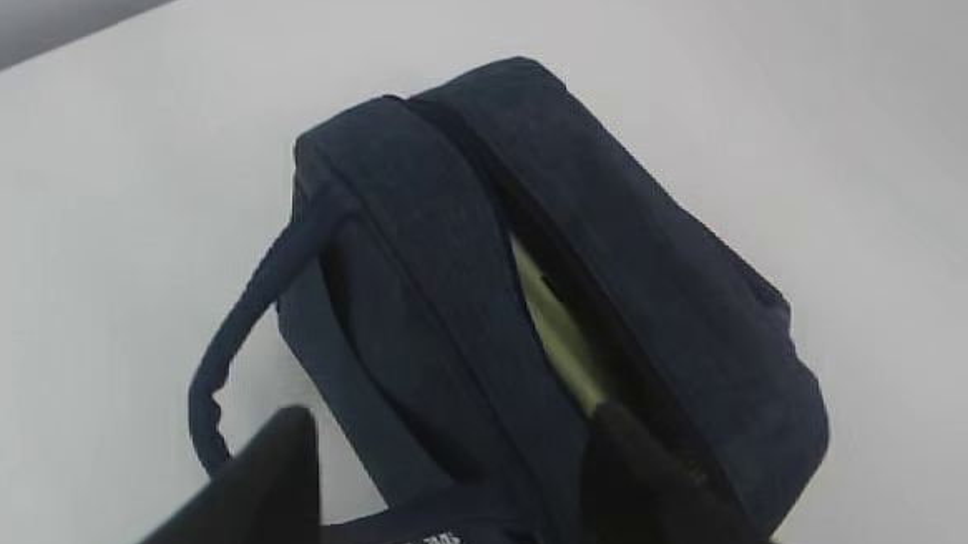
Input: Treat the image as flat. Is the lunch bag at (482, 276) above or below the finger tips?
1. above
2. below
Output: 1
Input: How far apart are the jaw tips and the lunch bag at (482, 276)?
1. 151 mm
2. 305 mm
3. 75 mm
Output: 1
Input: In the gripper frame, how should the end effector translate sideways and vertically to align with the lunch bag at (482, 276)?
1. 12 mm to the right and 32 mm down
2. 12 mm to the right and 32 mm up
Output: 1
